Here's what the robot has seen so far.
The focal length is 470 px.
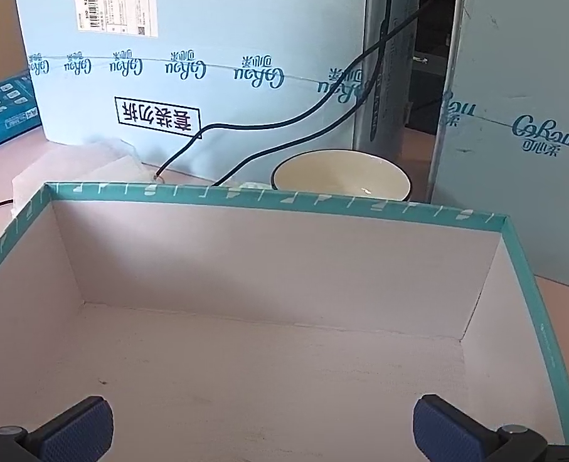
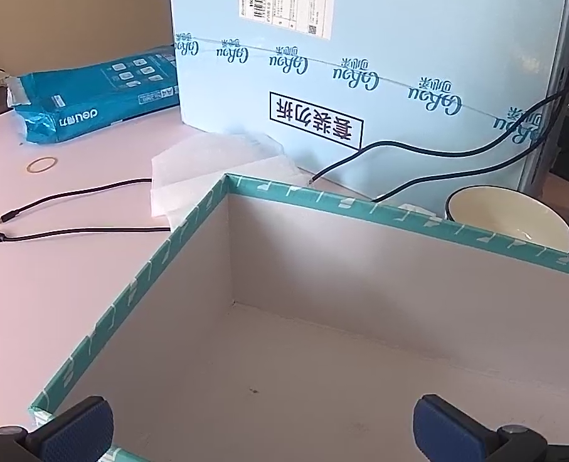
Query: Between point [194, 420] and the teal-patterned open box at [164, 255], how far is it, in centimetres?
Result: Around 11.2 cm.
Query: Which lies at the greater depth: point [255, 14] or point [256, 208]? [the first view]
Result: I think point [255, 14].
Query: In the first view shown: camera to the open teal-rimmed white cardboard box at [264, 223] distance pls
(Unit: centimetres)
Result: The open teal-rimmed white cardboard box at [264, 223] sits about 28.1 cm away.
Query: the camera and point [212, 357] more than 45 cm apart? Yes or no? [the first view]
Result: No.
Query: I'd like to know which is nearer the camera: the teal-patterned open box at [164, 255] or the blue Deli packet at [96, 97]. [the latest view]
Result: The teal-patterned open box is the nearer one.
